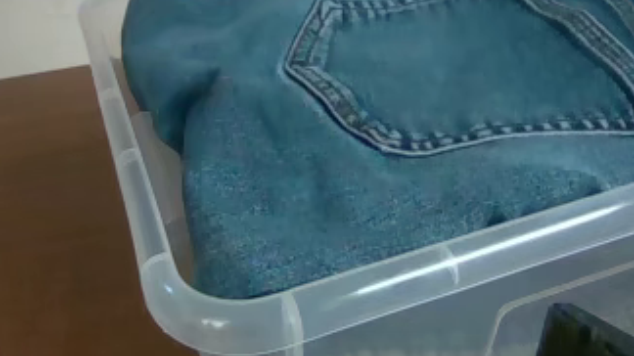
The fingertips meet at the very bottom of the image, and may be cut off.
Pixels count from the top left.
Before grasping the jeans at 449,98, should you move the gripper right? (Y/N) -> Y
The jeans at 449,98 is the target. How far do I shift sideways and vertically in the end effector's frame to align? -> 96 mm to the right and 45 mm down
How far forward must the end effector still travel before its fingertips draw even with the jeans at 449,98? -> ~187 mm
